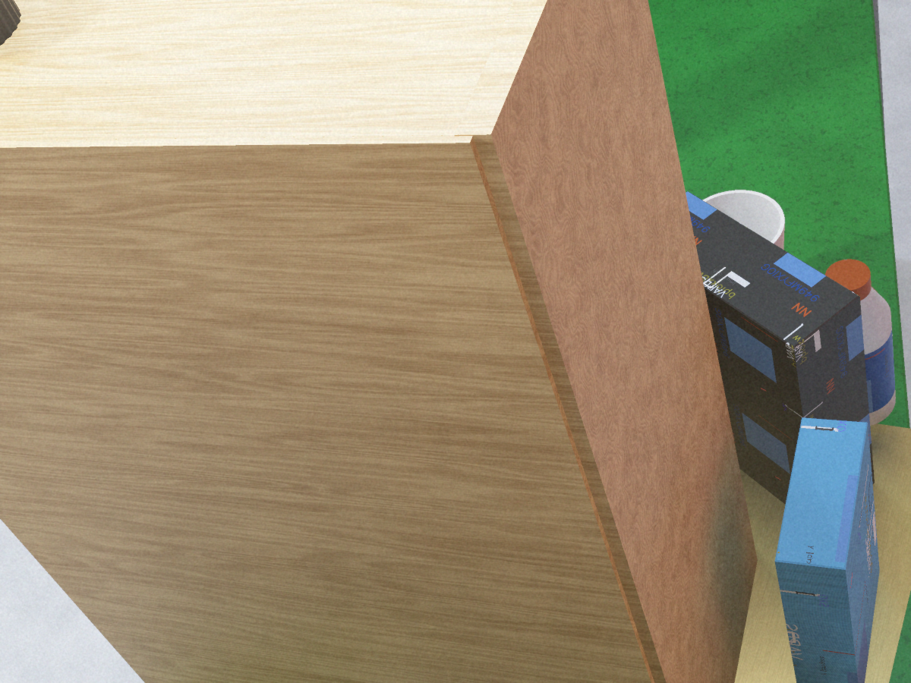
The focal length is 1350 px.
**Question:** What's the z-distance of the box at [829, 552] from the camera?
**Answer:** roughly 75.5 cm

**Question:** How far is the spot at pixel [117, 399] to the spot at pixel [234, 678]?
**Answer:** roughly 30.5 cm

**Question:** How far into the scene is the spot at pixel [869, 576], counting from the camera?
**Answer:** roughly 86.5 cm

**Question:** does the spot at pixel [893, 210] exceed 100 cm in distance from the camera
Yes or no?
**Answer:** yes

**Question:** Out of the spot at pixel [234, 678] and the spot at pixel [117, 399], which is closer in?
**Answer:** the spot at pixel [117, 399]

